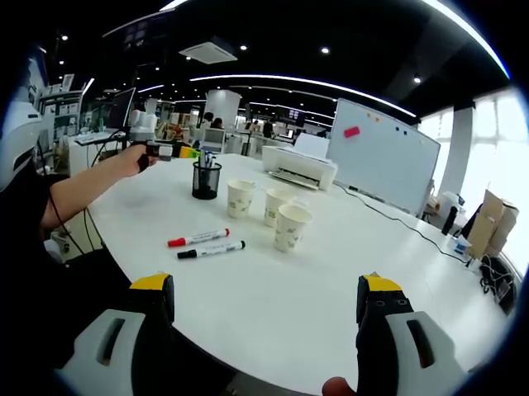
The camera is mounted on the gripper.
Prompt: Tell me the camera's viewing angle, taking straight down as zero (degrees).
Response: 69°

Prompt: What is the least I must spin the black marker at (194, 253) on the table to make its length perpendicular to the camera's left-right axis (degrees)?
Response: 50°

